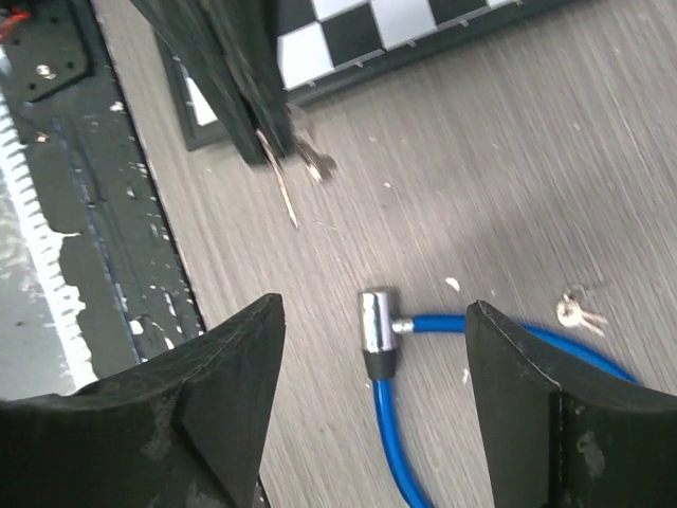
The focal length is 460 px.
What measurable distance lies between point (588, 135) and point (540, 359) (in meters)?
0.25

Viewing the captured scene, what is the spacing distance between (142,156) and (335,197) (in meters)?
0.17

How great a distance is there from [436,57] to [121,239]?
0.28 m

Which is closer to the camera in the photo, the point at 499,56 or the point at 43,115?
the point at 499,56

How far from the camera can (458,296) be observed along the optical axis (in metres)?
0.31

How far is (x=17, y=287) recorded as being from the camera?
0.42m

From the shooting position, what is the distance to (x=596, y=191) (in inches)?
11.14

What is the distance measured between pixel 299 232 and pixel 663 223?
0.25 m

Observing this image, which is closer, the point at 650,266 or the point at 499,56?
the point at 650,266

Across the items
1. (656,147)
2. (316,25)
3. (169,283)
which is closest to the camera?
(656,147)

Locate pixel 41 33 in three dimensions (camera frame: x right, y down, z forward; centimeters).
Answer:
(-24.1, -18.1, 39.8)

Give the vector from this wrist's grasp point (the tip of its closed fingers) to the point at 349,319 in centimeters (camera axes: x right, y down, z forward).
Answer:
(-0.3, 3.0, 18.4)

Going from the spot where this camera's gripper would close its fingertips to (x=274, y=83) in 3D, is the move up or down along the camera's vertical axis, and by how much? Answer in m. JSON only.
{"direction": "up", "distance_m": 0.063}

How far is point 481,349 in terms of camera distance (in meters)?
0.12

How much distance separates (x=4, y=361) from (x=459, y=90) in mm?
438

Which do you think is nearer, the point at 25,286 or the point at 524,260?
the point at 524,260

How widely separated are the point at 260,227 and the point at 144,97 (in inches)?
5.66

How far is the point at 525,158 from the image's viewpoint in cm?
29.6

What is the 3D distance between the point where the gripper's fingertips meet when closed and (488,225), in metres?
0.18

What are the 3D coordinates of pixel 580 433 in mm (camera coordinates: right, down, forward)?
(35, 26, 62)

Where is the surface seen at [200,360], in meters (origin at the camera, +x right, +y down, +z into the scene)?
(-0.027, 0.021, 0.094)

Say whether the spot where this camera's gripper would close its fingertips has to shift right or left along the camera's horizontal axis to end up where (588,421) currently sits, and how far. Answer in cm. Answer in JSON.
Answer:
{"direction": "right", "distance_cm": 2.2}

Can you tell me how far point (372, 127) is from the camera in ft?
1.07

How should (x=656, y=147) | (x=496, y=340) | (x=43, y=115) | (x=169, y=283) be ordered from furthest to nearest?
(x=43, y=115)
(x=169, y=283)
(x=656, y=147)
(x=496, y=340)

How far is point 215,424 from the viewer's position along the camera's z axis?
9.1cm

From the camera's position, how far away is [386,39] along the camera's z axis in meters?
0.30

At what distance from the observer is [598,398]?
0.06m
